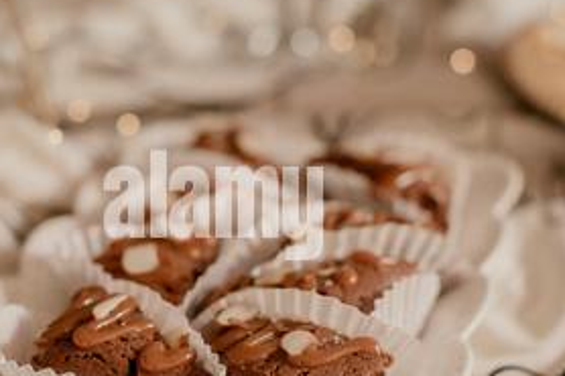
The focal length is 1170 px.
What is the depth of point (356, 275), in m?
0.37
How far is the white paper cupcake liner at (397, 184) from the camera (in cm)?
45.8
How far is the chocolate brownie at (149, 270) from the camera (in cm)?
39.0
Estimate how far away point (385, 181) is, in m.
0.44
